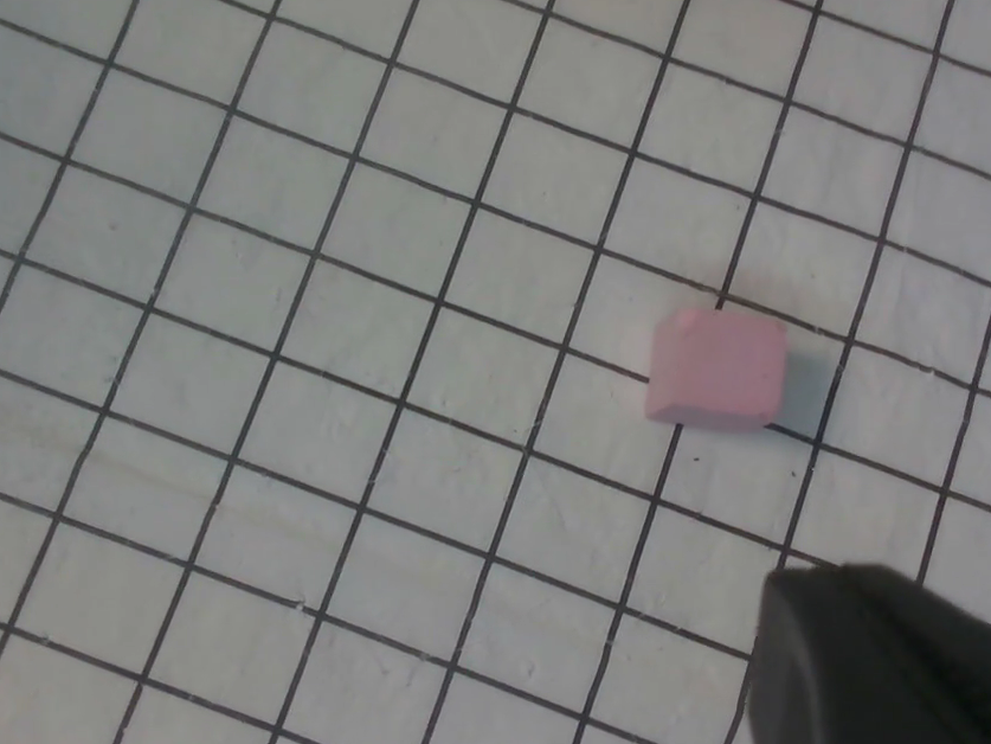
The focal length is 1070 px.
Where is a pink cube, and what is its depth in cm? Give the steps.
Pixel: (720, 348)
Opposite edges: (652, 360), (782, 378)
Apparent size = √((782 - 652)² + (378 - 360)²) = 131 px
Physical size ≈ 4.3 cm
Distance from the camera = focal length · physical size / apparent size = 1070 · 4.3 / 131 = 35.1 cm
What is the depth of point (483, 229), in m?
0.39
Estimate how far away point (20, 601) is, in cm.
36.6
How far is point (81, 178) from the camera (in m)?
0.39
